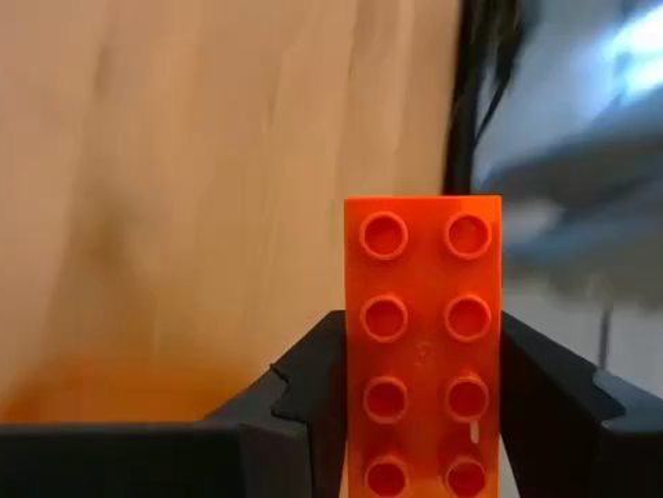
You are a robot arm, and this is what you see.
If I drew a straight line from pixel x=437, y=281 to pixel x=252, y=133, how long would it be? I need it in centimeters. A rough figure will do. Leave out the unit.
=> 23
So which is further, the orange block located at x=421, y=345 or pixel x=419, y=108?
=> pixel x=419, y=108
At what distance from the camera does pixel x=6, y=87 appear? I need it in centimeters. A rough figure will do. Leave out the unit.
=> 23
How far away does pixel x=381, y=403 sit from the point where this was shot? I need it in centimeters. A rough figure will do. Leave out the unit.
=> 9
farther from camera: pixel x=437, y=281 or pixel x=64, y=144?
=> pixel x=64, y=144
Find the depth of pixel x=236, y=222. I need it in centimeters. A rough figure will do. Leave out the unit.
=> 28
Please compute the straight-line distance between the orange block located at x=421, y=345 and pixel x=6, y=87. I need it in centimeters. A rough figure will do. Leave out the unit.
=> 24
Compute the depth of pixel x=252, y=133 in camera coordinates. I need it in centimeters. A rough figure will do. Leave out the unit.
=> 29
